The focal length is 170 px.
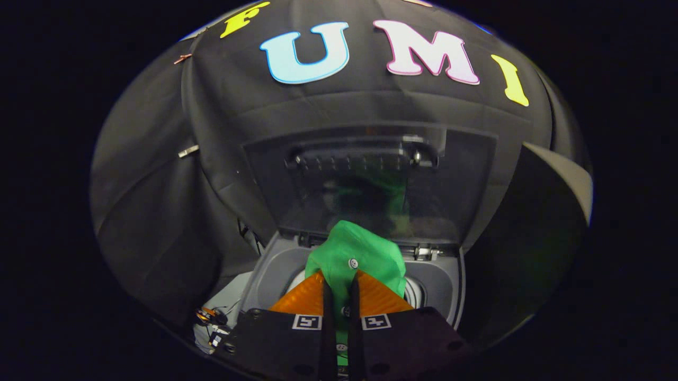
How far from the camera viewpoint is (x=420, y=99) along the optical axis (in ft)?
1.44

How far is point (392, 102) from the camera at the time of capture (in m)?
0.47

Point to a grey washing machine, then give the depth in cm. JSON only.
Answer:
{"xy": [275, 264], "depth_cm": 30.4}

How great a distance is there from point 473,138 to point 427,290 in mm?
270

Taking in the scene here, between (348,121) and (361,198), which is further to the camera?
(348,121)

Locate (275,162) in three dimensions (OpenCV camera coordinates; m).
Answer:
(-0.103, -0.061, 0.245)

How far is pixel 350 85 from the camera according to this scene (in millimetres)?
448

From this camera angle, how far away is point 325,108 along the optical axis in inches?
20.08

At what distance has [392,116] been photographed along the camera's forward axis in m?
0.50

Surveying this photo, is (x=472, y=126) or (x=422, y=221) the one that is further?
(x=472, y=126)

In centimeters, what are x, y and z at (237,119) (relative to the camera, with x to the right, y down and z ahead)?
(-43.7, -37.2, 54.8)

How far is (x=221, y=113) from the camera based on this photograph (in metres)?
0.53

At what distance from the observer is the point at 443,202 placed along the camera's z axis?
0.725ft

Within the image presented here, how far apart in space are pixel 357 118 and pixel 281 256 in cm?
51.5

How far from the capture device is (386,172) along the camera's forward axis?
0.21 m

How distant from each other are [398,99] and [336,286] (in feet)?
1.93

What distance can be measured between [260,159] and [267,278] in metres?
0.25

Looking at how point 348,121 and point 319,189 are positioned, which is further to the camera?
point 348,121
